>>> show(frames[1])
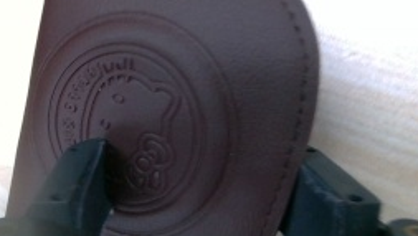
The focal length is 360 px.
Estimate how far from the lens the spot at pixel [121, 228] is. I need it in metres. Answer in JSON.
{"result_m": 0.090}
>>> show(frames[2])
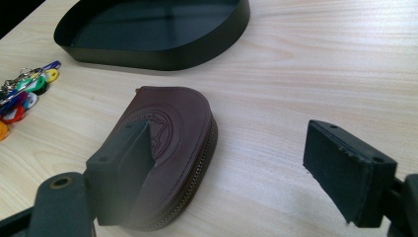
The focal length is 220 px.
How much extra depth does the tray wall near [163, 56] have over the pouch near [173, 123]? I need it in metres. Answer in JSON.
{"result_m": 0.052}
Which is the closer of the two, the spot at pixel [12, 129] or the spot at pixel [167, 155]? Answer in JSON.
{"result": "spot at pixel [167, 155]"}
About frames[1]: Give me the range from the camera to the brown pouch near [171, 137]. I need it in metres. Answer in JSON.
{"result_m": 0.097}
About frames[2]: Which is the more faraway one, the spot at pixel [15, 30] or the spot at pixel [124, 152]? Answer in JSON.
{"result": "spot at pixel [15, 30]"}
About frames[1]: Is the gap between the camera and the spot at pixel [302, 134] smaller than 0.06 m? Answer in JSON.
{"result": false}
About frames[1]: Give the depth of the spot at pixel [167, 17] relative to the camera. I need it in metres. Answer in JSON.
{"result_m": 0.095}
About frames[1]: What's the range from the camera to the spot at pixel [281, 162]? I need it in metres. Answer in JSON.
{"result_m": 0.085}
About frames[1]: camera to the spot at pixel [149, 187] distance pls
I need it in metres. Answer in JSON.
{"result_m": 0.097}
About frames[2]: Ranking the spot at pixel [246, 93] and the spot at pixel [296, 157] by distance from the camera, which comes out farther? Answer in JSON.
{"result": "spot at pixel [246, 93]"}
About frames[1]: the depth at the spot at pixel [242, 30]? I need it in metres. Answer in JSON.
{"result_m": 0.092}
